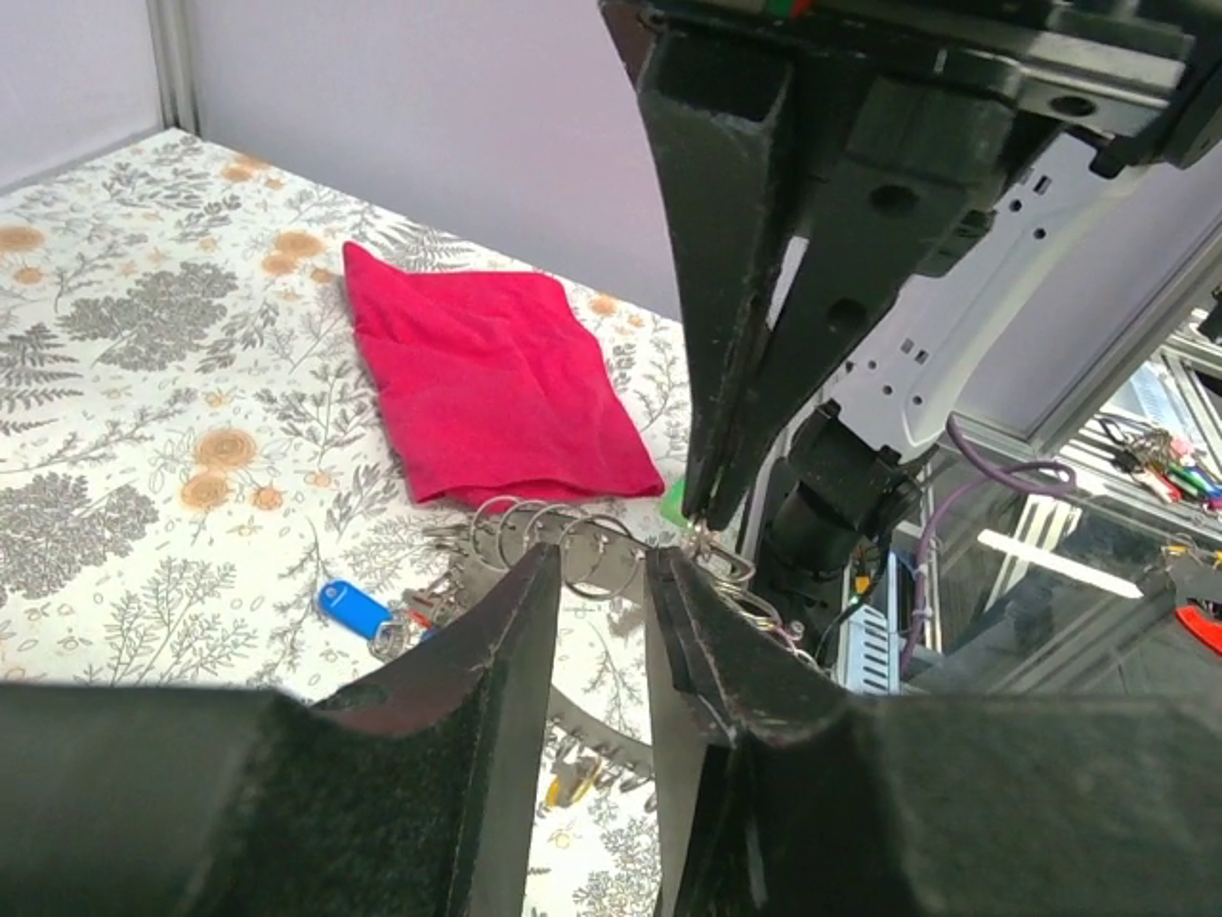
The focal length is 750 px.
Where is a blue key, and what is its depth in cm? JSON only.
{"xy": [340, 600], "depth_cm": 45.2}
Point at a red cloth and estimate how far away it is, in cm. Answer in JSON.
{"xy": [499, 400], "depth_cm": 58.9}
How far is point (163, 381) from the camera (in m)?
0.546
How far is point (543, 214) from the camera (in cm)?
80.6
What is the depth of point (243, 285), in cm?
64.7
